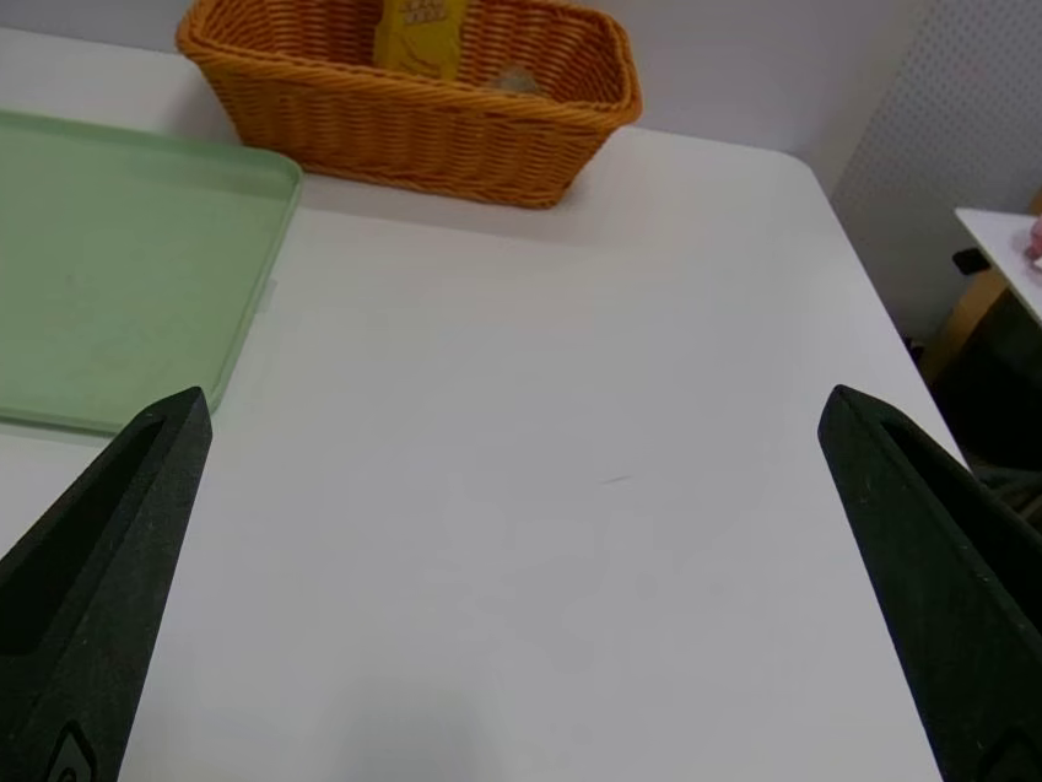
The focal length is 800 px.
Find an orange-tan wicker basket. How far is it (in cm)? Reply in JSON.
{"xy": [462, 139], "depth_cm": 50.7}
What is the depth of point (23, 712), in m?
0.065
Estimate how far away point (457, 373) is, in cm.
42.7
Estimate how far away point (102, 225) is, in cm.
47.1
